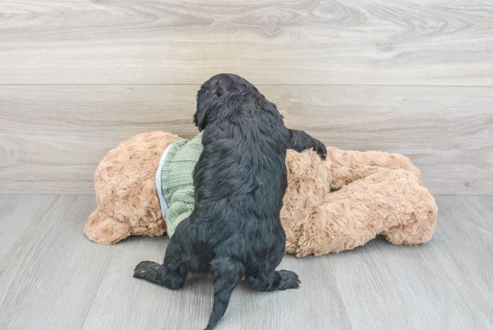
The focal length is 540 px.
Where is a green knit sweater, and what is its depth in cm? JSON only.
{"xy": [180, 180], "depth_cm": 70.8}
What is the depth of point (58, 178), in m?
0.89
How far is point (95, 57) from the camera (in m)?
0.80
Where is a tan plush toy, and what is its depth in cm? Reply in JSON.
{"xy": [306, 209], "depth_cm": 72.5}
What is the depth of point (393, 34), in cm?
78.6
